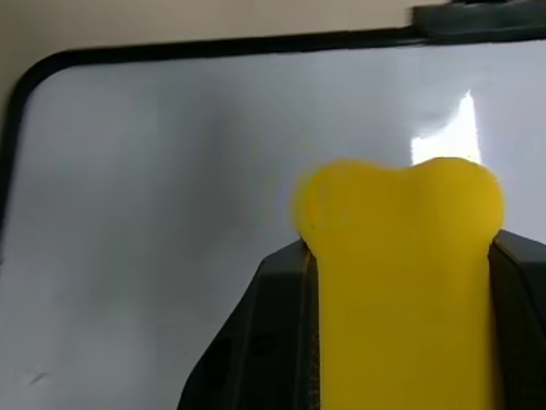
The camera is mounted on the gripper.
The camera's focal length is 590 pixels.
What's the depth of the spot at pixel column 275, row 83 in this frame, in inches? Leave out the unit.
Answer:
4.9
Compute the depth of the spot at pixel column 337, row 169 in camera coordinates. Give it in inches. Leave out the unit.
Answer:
3.8
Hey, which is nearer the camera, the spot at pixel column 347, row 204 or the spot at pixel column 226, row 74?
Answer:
spot at pixel column 347, row 204
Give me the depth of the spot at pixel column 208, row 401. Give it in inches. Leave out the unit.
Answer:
2.6
